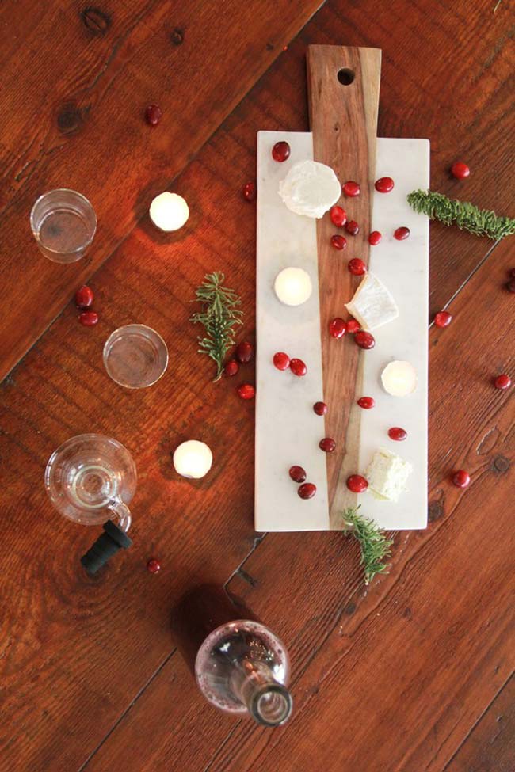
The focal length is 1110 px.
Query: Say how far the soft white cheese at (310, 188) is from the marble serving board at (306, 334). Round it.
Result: 14 centimetres
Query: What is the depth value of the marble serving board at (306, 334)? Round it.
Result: 106 centimetres
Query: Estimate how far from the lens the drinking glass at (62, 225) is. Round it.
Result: 103 centimetres
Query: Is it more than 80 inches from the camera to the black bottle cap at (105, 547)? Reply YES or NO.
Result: NO
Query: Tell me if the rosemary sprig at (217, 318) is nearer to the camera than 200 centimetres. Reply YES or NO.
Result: YES
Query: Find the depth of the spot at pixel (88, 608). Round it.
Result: 104 centimetres
